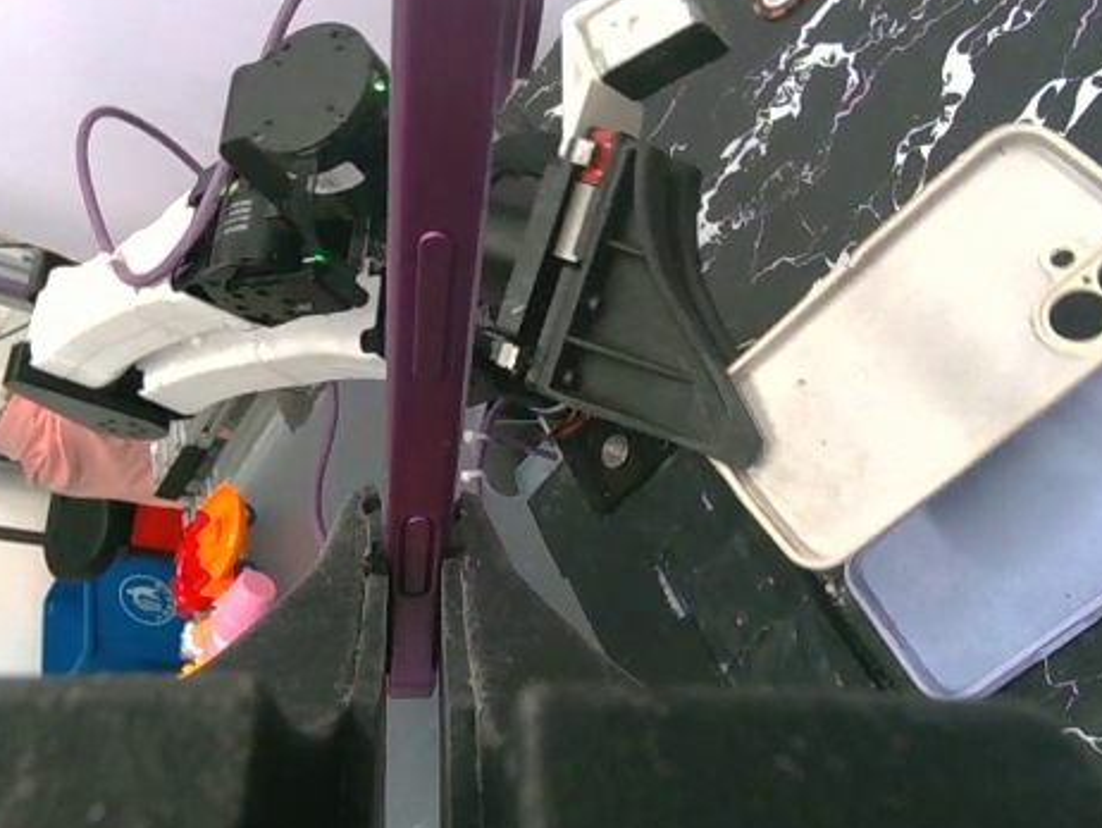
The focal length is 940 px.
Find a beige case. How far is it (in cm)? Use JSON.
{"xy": [919, 351], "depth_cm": 30.8}
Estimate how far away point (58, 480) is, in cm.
141.2
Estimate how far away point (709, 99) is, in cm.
56.2
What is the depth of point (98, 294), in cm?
51.4
